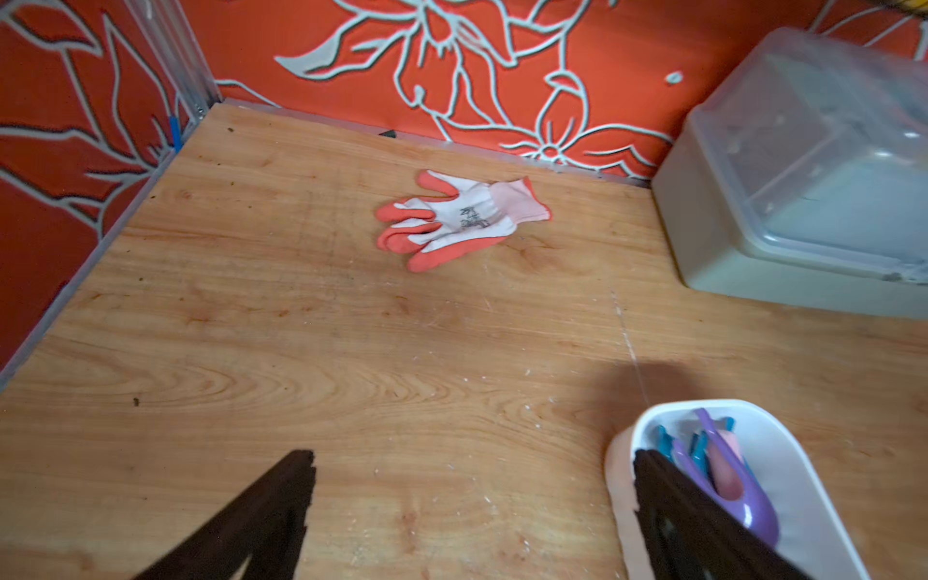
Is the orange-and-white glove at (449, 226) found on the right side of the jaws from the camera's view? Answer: No
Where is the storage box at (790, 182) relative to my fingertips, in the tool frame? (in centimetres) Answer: right 30.4, up 2.7, forward 24.9
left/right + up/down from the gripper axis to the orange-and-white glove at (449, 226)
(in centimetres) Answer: left 2.3, down 3.3
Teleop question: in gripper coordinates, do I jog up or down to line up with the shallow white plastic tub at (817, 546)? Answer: down
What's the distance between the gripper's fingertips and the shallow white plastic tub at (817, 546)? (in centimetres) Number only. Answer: 35.3
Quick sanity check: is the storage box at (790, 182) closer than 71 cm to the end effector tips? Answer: Yes
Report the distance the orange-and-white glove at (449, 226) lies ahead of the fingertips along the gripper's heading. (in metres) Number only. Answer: 0.312
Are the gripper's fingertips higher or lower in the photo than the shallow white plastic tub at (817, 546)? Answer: Higher
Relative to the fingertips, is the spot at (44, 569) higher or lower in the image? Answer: Lower
